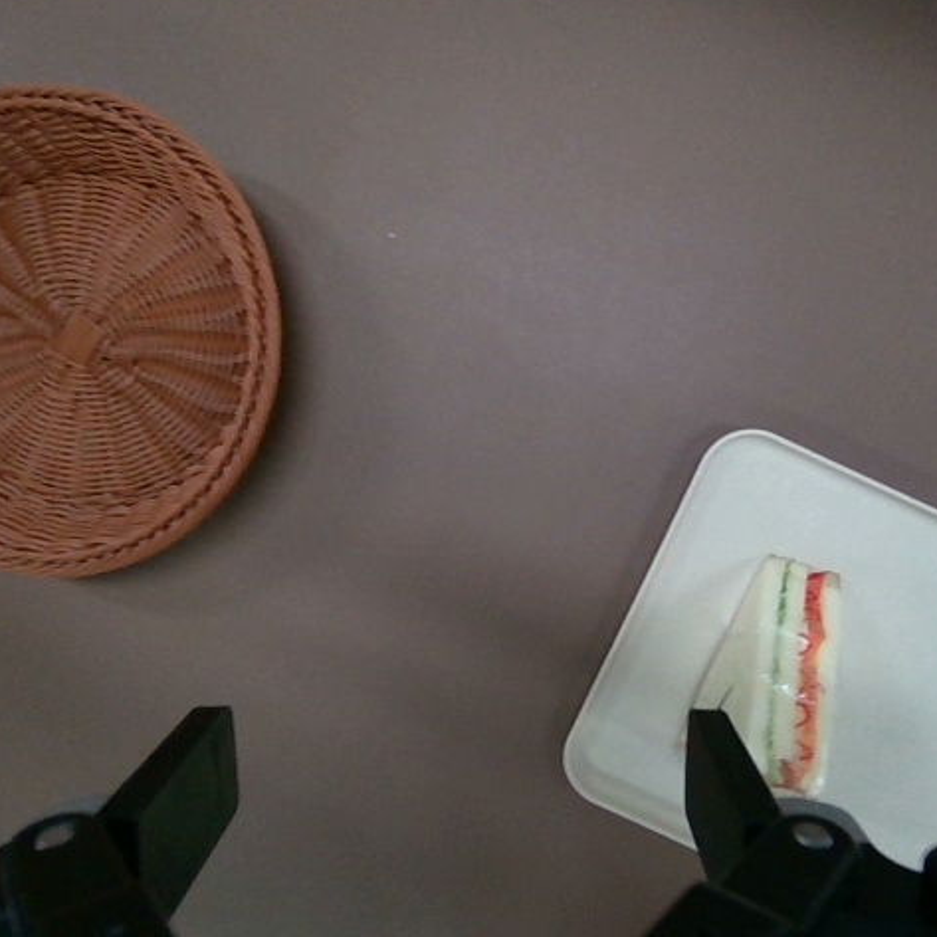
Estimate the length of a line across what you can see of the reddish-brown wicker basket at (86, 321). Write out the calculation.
Real size ~ 28.6 cm
Edges: (82, 90), (82, 573)
Size in pixels = 573 - 90 = 483 px
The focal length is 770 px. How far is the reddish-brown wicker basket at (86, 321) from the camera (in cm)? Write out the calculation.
Depth = focal length * real size / size in pixels = 770 * 28.6 / 483 = 45.6 cm
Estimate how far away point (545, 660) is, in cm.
50.5
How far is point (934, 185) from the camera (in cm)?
47.2
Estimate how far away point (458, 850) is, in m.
0.515
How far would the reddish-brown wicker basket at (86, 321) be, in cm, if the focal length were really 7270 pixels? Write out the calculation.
Depth = focal length * real size / size in pixels = 7270 * 28.6 / 483 = 430.5 cm
